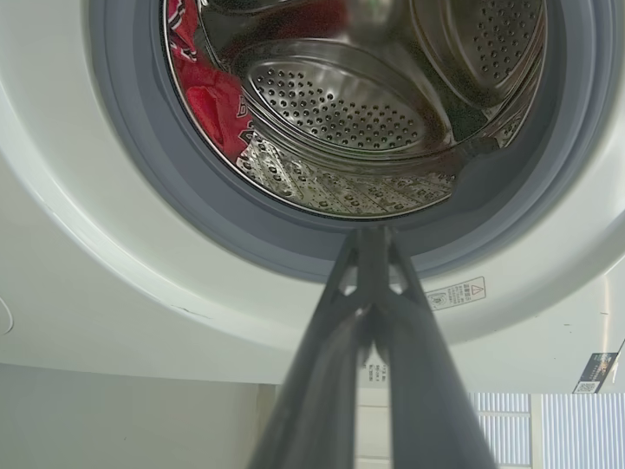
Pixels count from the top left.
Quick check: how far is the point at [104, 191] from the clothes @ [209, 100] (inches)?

roughly 5.5 inches

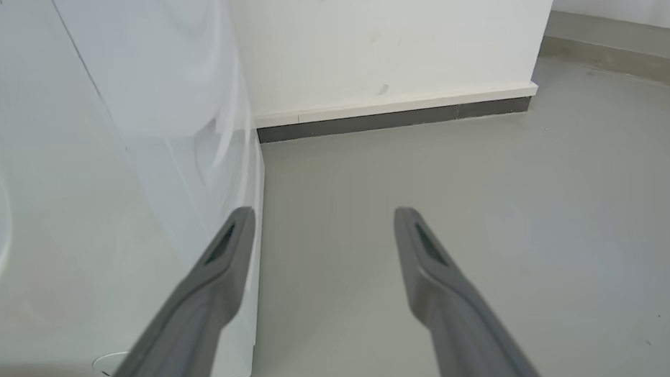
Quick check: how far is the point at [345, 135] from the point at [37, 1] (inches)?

roughly 30.8 inches

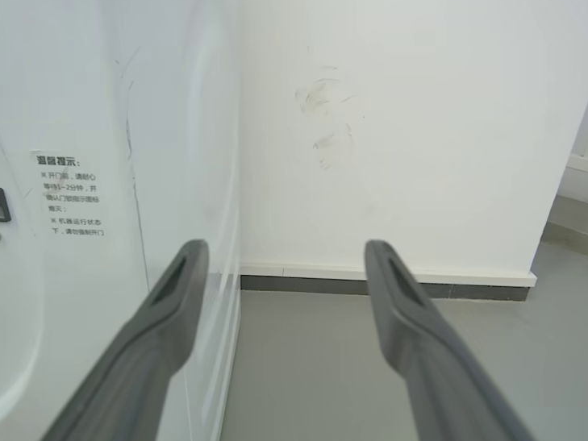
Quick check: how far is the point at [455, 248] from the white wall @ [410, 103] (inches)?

roughly 13.8 inches

